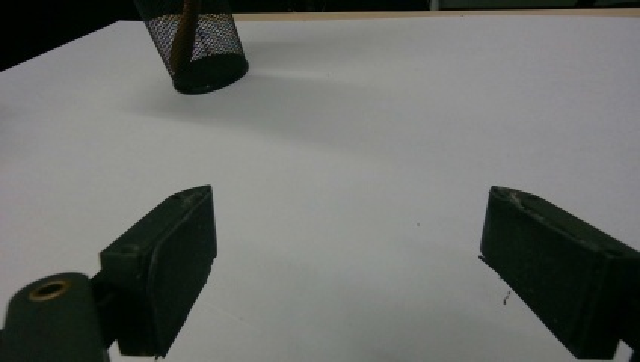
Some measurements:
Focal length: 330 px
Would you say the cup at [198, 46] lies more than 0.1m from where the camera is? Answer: yep
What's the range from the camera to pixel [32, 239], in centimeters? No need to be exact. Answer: Roughly 21cm.
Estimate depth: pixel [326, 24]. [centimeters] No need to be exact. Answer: 41cm, roughly.
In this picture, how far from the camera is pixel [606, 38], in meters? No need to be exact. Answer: Pixel [606, 38] sits about 0.28m away.
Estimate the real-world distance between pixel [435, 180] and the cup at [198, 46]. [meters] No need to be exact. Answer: roughly 0.24m
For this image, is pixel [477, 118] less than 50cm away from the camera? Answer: yep
